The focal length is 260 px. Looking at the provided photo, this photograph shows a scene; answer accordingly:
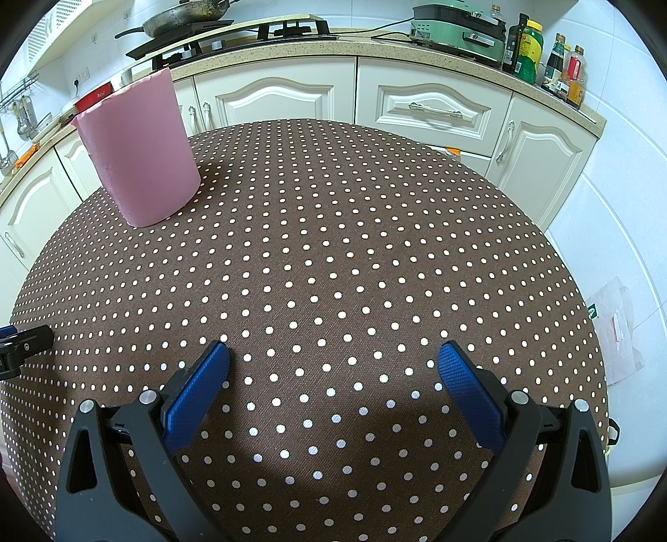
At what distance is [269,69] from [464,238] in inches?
22.51

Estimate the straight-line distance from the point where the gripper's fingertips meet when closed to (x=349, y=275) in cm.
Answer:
3.6

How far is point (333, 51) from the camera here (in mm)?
399

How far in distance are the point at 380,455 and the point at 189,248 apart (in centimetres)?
15.7

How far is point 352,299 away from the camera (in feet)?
0.418

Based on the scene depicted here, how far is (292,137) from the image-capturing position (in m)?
0.235

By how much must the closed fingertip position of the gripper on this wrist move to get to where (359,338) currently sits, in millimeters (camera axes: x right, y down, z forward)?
(11, -6, -13)

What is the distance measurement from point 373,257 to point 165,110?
0.172m

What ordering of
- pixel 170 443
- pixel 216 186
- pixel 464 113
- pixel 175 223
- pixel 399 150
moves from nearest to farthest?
1. pixel 170 443
2. pixel 175 223
3. pixel 216 186
4. pixel 399 150
5. pixel 464 113

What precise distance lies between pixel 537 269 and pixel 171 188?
0.897ft

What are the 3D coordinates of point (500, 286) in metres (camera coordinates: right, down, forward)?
(0.102, 0.009, 0.131)

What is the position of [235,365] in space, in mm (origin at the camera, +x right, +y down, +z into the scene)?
(-45, 43, 109)

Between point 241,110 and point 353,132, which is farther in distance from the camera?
point 241,110

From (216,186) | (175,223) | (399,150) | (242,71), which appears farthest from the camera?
(242,71)

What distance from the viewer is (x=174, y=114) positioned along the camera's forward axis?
0.133m

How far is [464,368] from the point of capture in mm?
88

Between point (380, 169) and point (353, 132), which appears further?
point (353, 132)

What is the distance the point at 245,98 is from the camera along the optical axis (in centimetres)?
49.7

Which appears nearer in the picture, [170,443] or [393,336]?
[170,443]

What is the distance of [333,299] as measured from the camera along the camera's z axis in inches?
5.02

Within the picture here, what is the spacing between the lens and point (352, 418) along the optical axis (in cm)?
9.5

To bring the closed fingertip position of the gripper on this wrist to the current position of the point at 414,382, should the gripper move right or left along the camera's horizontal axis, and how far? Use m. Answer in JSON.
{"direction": "right", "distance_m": 0.036}

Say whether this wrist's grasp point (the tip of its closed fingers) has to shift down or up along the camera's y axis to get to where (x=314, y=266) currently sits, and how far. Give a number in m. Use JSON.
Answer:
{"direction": "up", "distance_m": 0.040}

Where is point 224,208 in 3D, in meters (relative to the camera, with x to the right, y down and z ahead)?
(-0.078, -0.047, 0.172)

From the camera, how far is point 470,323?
4.70 inches

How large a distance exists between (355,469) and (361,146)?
243 mm
